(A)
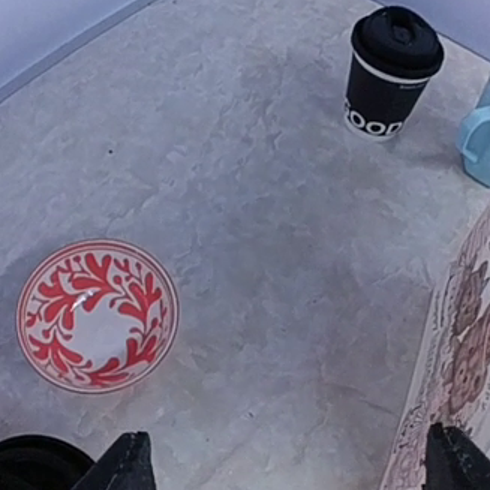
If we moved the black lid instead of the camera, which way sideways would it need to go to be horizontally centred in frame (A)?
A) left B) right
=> A)
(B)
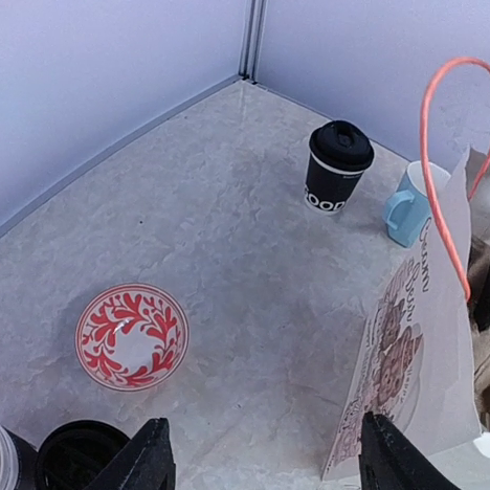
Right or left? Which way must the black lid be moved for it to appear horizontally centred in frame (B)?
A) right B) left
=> B)
